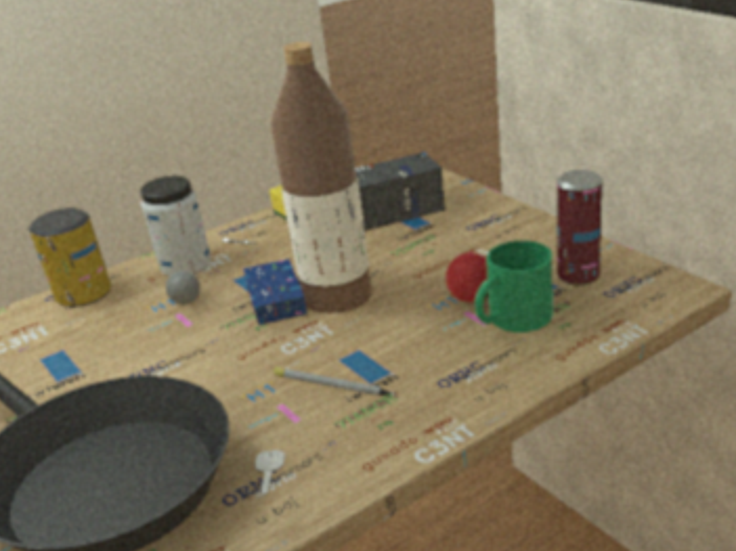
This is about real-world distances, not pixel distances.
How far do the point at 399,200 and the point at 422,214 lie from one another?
0.045 meters

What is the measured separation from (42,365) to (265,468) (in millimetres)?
362

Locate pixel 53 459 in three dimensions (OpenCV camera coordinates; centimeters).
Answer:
(-31.3, 18.4, 90.6)

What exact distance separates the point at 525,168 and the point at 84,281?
798 mm

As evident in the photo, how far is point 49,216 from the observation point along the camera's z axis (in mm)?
1167

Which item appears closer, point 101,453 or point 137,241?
point 101,453

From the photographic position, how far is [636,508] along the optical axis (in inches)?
66.24

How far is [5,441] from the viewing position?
34.91 inches

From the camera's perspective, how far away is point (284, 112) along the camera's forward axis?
0.988 metres

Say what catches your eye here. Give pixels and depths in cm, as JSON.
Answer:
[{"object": "ball", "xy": [466, 275], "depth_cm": 103.9}, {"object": "can", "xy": [70, 256], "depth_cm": 114.4}, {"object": "bottle", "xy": [319, 187], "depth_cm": 101.2}, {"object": "pen", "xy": [332, 382], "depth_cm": 95.6}]

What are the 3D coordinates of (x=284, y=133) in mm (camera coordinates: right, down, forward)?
(-90, -154, 990)

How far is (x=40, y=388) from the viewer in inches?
40.45

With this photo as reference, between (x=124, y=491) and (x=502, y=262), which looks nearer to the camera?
(x=124, y=491)

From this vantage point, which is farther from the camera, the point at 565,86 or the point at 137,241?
the point at 137,241

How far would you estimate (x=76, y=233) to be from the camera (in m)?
1.139

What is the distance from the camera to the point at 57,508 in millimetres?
842

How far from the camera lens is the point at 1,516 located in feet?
2.715

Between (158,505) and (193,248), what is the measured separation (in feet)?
1.480
